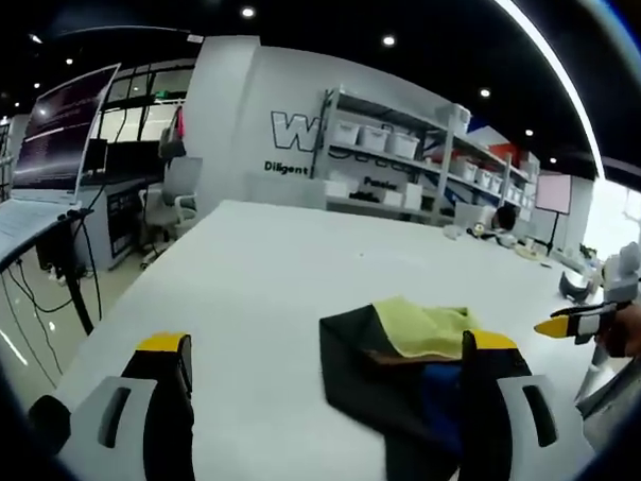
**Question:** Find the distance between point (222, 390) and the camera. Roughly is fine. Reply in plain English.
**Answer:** In camera coordinates, point (222, 390) has a depth of 178 mm.

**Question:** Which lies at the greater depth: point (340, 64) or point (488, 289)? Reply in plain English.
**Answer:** Measured from the camera, the farther of point (340, 64) and point (488, 289) is point (340, 64).

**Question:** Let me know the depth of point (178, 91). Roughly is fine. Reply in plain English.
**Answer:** Measured from the camera, point (178, 91) is 2240 mm away.

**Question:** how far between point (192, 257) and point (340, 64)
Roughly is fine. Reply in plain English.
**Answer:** The distance from point (192, 257) to point (340, 64) is 2879 mm.

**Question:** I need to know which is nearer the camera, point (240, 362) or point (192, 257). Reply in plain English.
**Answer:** Of point (240, 362) and point (192, 257), the lower depth value goes to point (240, 362).

